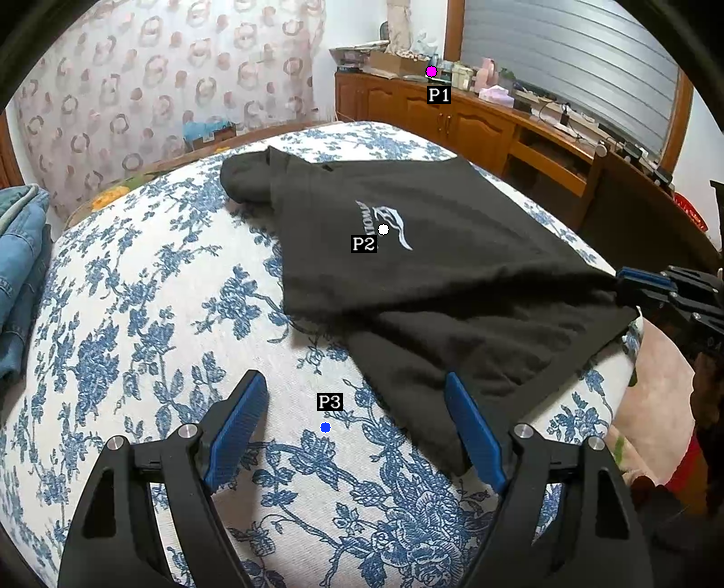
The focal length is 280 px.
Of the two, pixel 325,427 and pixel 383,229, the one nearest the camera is pixel 325,427.
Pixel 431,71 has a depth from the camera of 122.2 centimetres.
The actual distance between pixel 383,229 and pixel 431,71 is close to 181.0 centimetres.
